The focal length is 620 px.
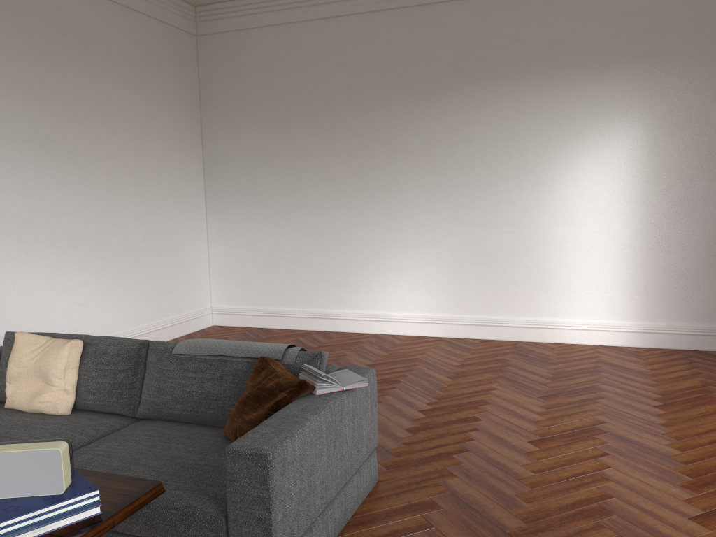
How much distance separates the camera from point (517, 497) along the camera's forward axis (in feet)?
10.6

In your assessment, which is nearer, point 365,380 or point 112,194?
point 365,380

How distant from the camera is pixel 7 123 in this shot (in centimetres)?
522

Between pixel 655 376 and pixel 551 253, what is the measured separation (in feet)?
5.73

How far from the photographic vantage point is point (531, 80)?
21.1 feet

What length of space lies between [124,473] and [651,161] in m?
5.59

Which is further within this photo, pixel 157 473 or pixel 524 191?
pixel 524 191

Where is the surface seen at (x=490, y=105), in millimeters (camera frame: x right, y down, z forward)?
(1410, -1882, 6598)

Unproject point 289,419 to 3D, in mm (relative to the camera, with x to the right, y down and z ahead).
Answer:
(-286, 573, 2578)

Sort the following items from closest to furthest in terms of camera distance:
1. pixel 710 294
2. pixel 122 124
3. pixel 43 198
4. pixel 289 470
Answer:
pixel 289 470, pixel 43 198, pixel 710 294, pixel 122 124

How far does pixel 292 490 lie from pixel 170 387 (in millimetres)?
1269

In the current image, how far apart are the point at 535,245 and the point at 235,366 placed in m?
4.26

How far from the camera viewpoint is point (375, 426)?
3.39 metres

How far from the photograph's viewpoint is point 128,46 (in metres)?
6.57

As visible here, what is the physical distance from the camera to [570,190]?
6.43m

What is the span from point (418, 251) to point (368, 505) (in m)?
4.22

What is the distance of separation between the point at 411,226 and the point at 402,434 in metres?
3.38

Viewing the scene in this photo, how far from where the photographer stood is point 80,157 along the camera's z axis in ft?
19.6

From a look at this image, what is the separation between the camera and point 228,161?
7774 mm

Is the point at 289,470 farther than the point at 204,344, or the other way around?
the point at 204,344

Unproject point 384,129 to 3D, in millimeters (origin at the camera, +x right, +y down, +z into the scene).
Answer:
(297, -1728, 7031)

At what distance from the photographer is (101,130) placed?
624cm

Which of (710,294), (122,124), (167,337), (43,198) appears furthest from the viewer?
(167,337)
